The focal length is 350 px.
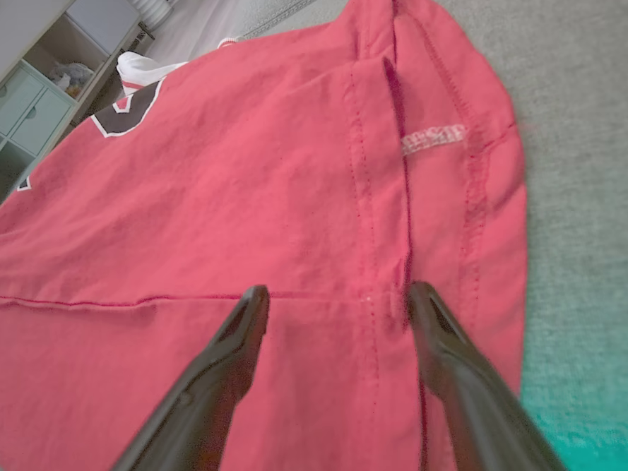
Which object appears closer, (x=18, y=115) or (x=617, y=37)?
(x=617, y=37)

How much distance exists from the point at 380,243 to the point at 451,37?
95 millimetres

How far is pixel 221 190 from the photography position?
0.156 m

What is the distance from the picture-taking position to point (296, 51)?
17.3 centimetres

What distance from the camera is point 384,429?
0.280ft

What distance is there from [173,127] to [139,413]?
5.39 inches

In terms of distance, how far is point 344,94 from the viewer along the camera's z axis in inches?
5.44

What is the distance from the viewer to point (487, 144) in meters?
0.108

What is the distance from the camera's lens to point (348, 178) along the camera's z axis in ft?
0.412

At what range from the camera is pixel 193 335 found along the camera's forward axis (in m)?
0.127

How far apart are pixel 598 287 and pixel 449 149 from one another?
2.31 inches

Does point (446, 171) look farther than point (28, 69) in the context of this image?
No

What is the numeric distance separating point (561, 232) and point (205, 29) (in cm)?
239.4

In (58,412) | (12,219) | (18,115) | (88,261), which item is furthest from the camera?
(18,115)

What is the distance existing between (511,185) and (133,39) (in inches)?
126.31

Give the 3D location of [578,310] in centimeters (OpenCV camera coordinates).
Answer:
(6.2, 1.7, 7.6)

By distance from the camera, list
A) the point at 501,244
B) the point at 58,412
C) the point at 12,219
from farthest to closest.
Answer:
the point at 12,219, the point at 58,412, the point at 501,244

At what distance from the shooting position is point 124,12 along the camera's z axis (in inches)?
100.62

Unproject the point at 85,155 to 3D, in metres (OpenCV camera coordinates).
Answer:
(-0.135, -0.047, 0.216)

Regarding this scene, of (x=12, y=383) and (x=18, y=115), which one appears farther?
(x=18, y=115)

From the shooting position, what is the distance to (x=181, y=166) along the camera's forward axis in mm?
177

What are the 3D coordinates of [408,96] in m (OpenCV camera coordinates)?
(0.036, -0.052, 0.134)

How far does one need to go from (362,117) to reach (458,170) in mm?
42
